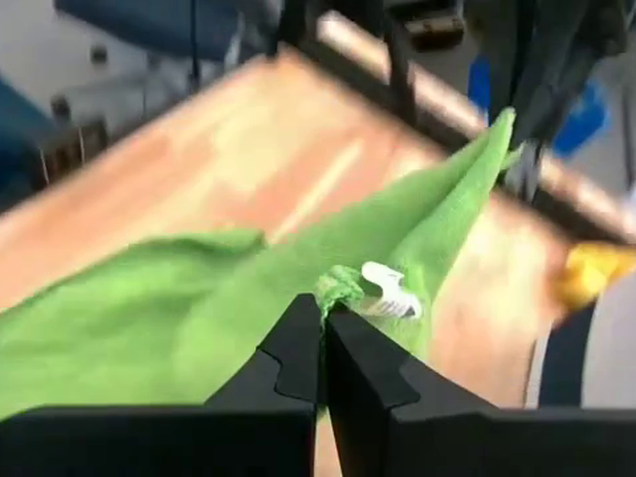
Which one's nearer, the point at [215, 206] or the point at [0, 48]? Reply in plain English.
=> The point at [215, 206] is nearer the lens.
In terms of depth, which comes first from the camera: the point at [620, 188] or the point at [522, 253]? Reply in plain English.
=> It looks like the point at [522, 253] is nearer.
Work out how far the point at [57, 334] is from the camera's viewpoint. Reply in plain English.
=> Maybe 290 millimeters.
Find the distance between the point at [141, 236] and the camera. Reply in plain English.
=> Maybe 383 millimeters.
